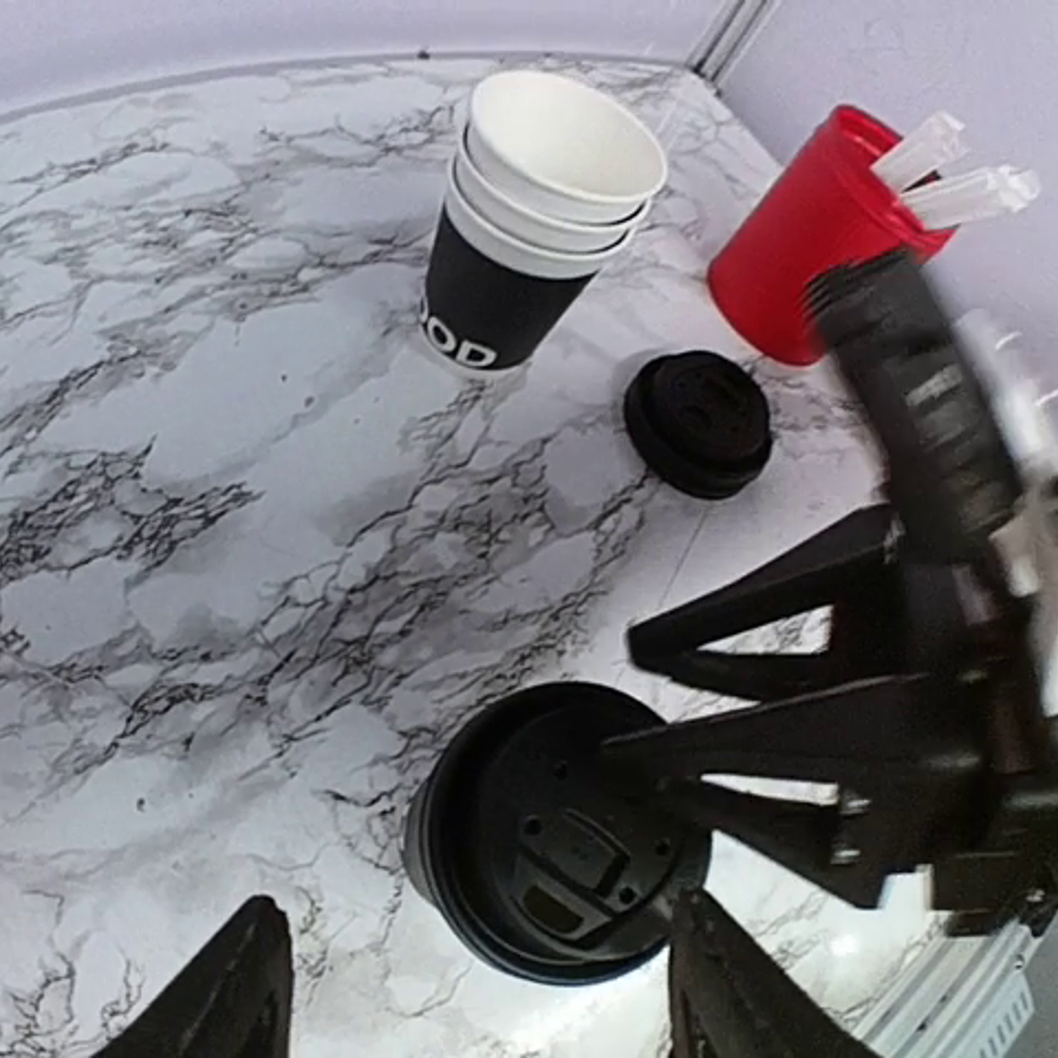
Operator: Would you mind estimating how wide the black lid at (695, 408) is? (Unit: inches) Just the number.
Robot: 3.5
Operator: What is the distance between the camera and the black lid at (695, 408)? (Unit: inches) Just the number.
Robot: 15.3
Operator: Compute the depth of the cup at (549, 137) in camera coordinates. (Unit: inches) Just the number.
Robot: 11.7
